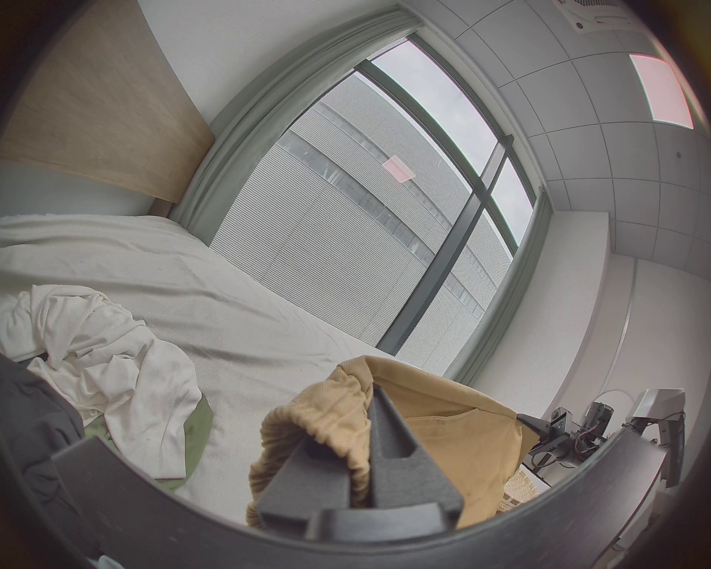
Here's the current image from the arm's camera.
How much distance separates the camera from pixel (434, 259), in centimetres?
143.3 centimetres

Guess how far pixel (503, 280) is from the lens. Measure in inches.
61.5 inches

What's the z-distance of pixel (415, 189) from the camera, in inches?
49.4 inches

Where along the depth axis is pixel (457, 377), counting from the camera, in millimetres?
1482 millimetres

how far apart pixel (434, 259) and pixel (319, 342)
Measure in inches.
44.5 inches

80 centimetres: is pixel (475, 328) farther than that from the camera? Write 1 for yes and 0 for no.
1

